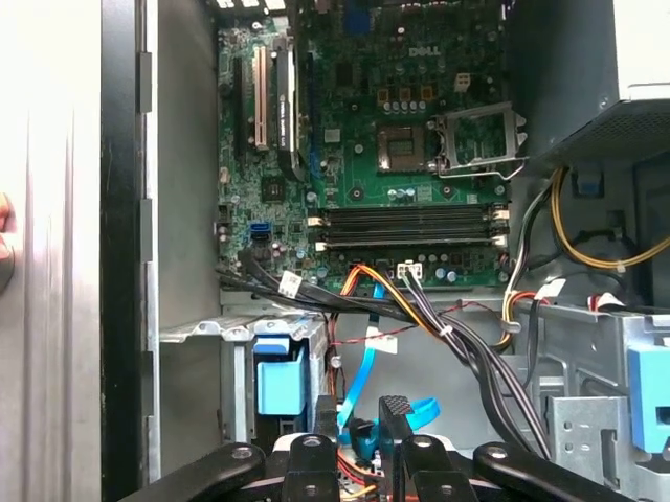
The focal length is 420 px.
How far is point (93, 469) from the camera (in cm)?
37.8
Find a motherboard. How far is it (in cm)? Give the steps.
Position in the image: (371, 138)
Endpoints: (220, 145), (517, 145)
Apparent size = 517 - 220 = 297 px
Physical size ≈ 24.5 cm
Depth = focal length × physical size / apparent size = 420 × 24.5 / 297 = 34.6 cm
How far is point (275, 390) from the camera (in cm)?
20.9
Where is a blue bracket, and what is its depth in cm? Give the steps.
Position in the image: (647, 360)
Endpoints: (648, 345), (648, 452)
Apparent size = 452 - 345 = 107 px
Physical size ≈ 4.7 cm
Depth = focal length × physical size / apparent size = 420 × 4.7 / 107 = 18.4 cm
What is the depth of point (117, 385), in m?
0.198
